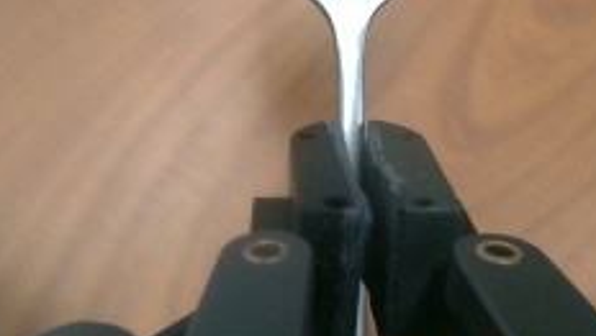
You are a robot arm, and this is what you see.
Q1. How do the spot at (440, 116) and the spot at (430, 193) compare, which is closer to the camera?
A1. The spot at (430, 193).

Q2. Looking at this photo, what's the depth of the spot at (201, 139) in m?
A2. ~0.135m.

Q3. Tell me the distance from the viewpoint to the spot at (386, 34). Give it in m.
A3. ~0.149m.

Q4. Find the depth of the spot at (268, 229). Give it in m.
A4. ~0.091m.

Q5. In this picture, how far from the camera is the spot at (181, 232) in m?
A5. ~0.129m.

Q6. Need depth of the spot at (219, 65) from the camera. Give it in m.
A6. ~0.141m.

